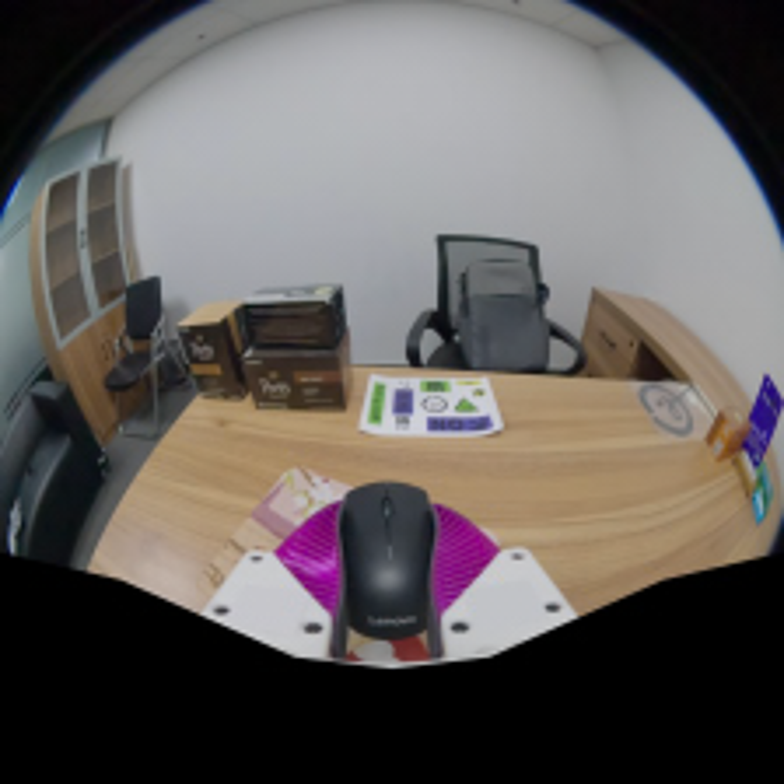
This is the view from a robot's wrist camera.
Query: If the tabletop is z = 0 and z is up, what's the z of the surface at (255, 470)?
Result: 0.0 in
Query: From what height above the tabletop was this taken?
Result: 11.4 in
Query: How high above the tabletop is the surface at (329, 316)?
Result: 5.8 in
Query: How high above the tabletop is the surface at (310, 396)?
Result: 1.1 in
